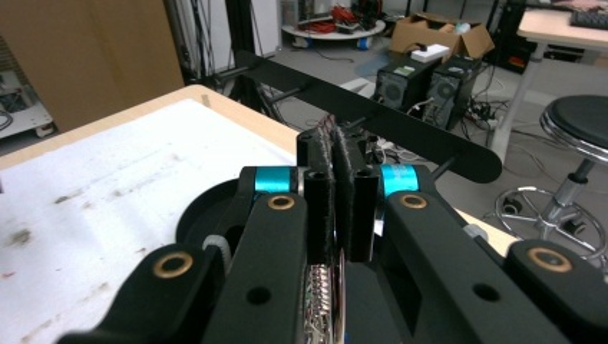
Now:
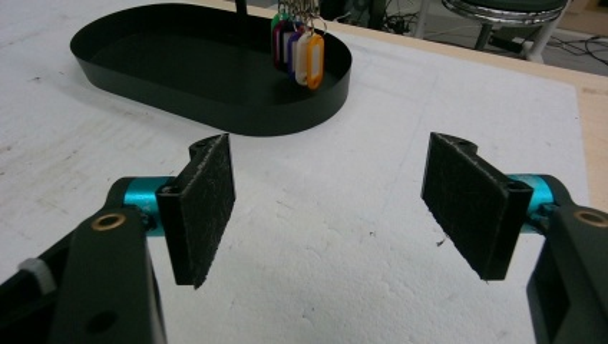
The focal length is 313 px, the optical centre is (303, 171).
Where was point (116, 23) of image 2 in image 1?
[215, 193]
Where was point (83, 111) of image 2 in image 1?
hidden
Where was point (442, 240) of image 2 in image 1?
out of view
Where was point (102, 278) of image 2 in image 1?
on the gripper
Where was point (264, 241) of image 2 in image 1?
out of view
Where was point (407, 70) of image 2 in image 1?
hidden
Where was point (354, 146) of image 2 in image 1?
out of view
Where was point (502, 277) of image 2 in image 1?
on the gripper
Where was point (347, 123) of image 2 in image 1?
out of view
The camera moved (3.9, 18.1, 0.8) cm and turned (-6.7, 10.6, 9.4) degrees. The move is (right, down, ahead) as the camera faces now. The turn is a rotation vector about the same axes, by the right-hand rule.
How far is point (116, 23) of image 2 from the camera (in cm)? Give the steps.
Same point in image 1: (215, 193)
Lens distortion: small
Without the rotation = (215, 193) rotated by (6.7, -10.6, -9.4) degrees = (151, 177)
Shift in y = 177 - 23 = 154 px
Pixels from centre = 177 - 171 = 6 px
Depth = (focal length · move down - pixels from centre · move ahead) / shift = (313 · 18.1 - 6 · 0.8) / 154 = (5665.3 - 4.8) / 154 = 5660.5 / 154 = 36.8 cm
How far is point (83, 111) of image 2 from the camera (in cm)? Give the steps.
Same point in image 1: hidden, so can't triangulate
Depth by eye ≈ 27.9 cm
